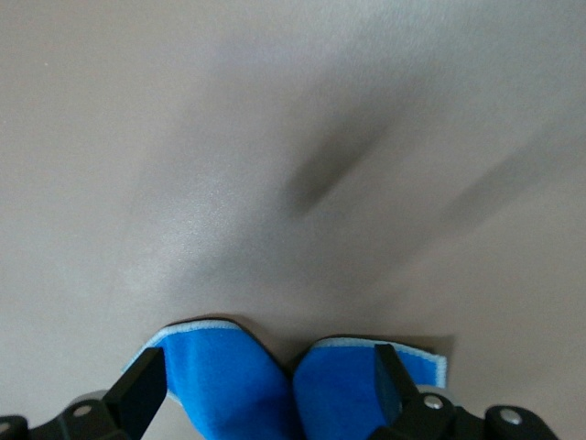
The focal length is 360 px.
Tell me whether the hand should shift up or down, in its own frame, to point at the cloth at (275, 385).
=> Down.
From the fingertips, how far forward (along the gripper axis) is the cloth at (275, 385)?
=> Around 7.1 centimeters.
